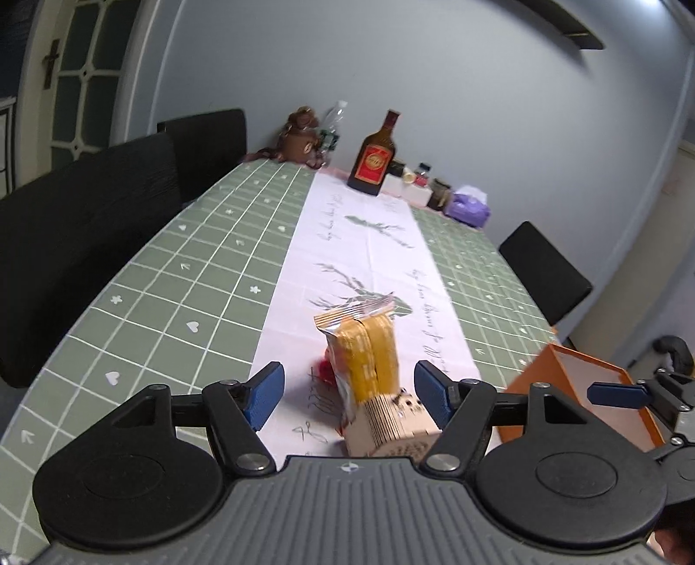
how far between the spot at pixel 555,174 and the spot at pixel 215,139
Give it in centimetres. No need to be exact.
117 cm

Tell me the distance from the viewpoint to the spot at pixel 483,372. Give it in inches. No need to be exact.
17 in

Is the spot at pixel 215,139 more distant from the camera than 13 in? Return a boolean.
true

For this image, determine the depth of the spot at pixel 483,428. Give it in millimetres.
72 mm

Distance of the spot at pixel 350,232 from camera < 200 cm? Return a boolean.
true

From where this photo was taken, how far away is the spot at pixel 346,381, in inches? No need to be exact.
10 in

